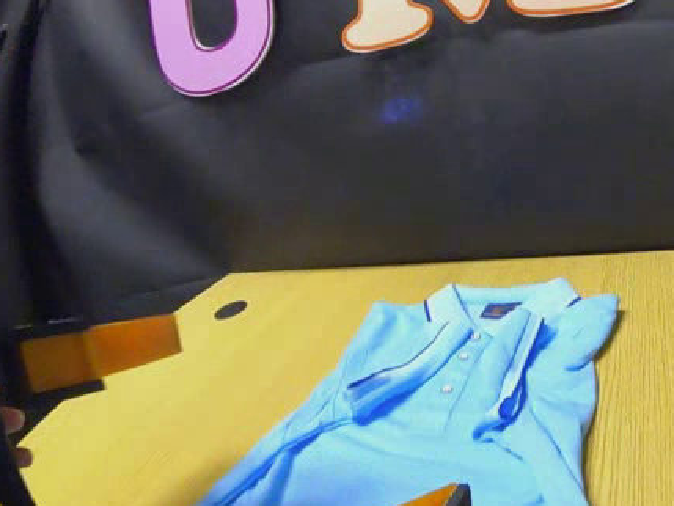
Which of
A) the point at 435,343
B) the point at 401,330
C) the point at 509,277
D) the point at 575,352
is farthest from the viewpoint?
the point at 509,277

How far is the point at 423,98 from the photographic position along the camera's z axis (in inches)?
22.94

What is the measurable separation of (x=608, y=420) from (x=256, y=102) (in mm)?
610

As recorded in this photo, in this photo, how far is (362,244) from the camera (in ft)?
2.402

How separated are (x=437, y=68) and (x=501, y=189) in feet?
0.618

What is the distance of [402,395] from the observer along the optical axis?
42.0 cm

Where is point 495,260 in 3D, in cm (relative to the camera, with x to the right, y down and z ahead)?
(21.0, 1.1, 63.9)

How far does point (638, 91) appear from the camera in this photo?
454mm

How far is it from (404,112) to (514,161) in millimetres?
155

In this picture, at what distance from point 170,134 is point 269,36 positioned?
0.218 metres

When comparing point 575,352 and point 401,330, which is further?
point 401,330

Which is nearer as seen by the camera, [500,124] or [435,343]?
[435,343]

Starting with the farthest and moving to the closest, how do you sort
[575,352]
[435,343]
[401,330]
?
[401,330], [435,343], [575,352]

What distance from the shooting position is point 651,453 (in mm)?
257

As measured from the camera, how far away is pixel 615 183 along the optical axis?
0.514m

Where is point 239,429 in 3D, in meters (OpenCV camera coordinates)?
(-0.111, 0.183, 0.462)

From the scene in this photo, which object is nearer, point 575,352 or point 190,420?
point 575,352

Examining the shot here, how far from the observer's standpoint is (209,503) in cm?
36.2

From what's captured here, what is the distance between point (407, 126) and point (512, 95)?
139 millimetres

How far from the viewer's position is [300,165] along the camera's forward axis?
0.702m

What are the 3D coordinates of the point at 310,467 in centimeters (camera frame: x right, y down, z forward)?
(-3.7, 18.6, 37.4)

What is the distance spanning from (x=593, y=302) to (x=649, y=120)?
0.827 feet

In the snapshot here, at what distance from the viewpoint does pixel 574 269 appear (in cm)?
54.3
